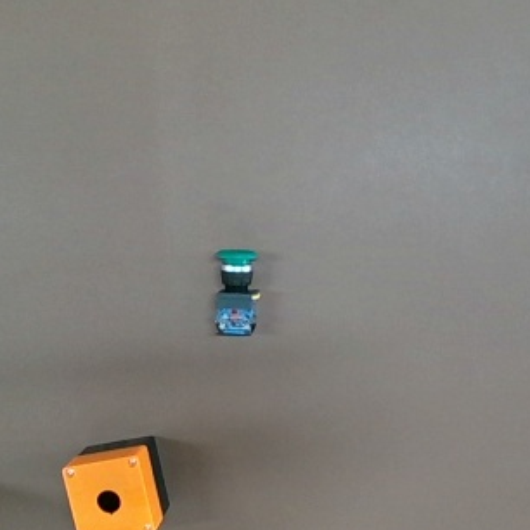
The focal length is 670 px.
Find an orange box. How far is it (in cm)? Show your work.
Location: (116, 492)
Edges: (69, 501), (163, 482)
Apparent size = √((163 - 69)² + (501 - 482)²) = 96 px
Physical size ≈ 8.5 cm
Distance from the camera = focal length × physical size / apparent size = 670 × 8.5 / 96 = 59.3 cm
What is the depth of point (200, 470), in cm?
67.4
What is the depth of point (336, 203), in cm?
63.4
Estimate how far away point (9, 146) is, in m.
0.63
